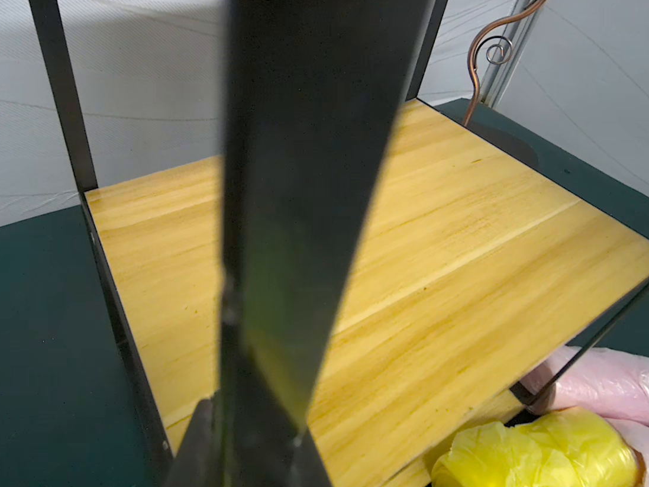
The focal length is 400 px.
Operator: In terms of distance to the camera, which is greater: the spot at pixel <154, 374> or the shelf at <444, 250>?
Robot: shelf at <444, 250>
